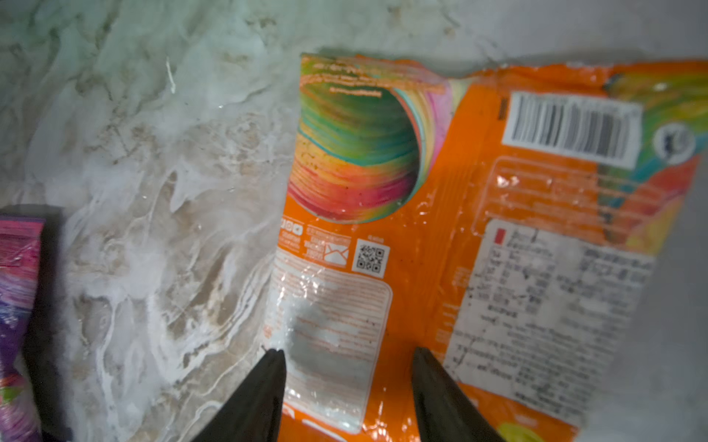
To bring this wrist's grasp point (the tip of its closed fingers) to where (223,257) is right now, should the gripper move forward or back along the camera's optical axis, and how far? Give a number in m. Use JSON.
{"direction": "forward", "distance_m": 0.039}

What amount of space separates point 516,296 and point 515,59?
8.3 centimetres

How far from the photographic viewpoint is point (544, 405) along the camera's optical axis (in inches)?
3.37

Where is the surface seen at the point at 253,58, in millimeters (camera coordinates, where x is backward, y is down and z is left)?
(-121, -73, 47)

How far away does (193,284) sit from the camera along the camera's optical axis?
0.140 meters

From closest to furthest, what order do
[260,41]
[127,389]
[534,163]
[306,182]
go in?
[534,163] < [306,182] < [260,41] < [127,389]

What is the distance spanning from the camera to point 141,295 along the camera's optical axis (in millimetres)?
150

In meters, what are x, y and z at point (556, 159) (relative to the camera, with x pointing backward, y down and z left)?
(-0.076, -0.017, -0.064)

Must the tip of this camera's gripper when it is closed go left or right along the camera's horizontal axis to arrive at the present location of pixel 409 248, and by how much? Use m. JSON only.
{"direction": "right", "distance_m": 0.022}

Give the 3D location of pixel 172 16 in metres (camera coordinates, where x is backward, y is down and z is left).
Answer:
(-0.130, -0.100, 0.093)

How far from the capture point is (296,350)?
99 mm

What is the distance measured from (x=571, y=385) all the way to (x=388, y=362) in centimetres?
6.2

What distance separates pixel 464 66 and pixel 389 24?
36mm

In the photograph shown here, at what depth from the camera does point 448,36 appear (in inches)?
3.93

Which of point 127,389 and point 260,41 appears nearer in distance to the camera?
point 260,41

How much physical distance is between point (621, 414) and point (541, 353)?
48 mm

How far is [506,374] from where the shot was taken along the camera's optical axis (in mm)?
85

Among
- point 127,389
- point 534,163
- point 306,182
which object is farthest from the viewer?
point 127,389

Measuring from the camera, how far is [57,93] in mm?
155

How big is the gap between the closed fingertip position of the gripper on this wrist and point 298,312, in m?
0.027

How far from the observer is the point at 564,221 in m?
0.079

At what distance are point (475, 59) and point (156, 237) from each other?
0.182 meters

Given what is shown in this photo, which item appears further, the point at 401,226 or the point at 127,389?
the point at 127,389

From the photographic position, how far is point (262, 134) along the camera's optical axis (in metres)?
0.123

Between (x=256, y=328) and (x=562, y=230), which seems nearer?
(x=562, y=230)

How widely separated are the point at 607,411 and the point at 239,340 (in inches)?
6.47

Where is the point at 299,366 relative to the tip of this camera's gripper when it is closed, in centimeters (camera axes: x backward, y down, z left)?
(-0.4, 0.4, 2.0)
